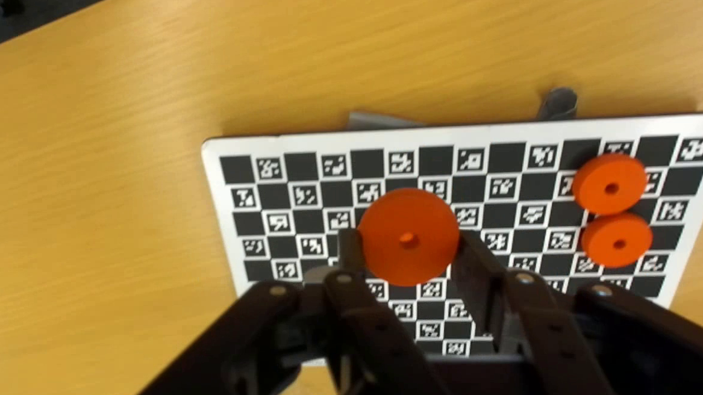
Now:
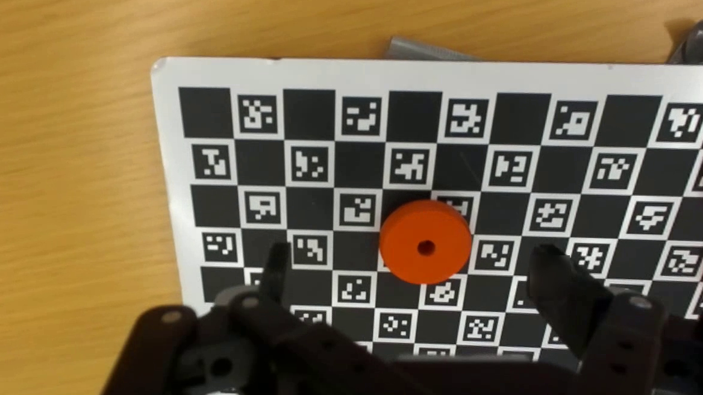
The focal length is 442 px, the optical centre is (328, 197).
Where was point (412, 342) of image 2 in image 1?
[386, 300]
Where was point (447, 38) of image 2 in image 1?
[388, 107]
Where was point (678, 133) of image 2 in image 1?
[541, 163]
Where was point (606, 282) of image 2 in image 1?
[511, 256]
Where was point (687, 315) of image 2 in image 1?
[570, 274]
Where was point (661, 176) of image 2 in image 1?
[535, 189]
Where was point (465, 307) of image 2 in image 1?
hidden
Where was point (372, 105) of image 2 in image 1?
[340, 158]
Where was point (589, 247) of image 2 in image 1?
[495, 235]
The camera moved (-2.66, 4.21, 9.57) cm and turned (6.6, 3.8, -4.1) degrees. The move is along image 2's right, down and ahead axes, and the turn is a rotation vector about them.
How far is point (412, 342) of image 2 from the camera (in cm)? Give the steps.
Match in image 1: (386, 300)
Lens distortion: small
Without the rotation = (386, 300) rotated by (-6.6, -3.8, 4.1) degrees = (348, 358)
Disparity in x = 348 - 412 = -64 px
Pixels from centre = 348 - 328 = 20 px
Depth = (focal length * move right - pixels from centre * move ahead) / disparity = (442 * (-2.66) - 20 * 9.57) / (-64) = (-1175.72 - 191.4) / (-64) = -1367.12 / (-64) = 21.4 cm
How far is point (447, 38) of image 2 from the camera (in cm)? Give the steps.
Match in image 1: (388, 107)
Lens distortion: small
Without the rotation = (388, 107) rotated by (-6.6, -3.8, 4.1) degrees = (362, 163)
Disparity in y = 163 - 38 = 125 px
Pixels from centre = 163 - 197 = -34 px
Depth = (focal length * move down - pixels from centre * move ahead) / disparity = (442 * 4.21 - (-34) * 9.57) / 125 = (1860.82 - (-325.38)) / 125 = 2186.2 / 125 = 17.5 cm
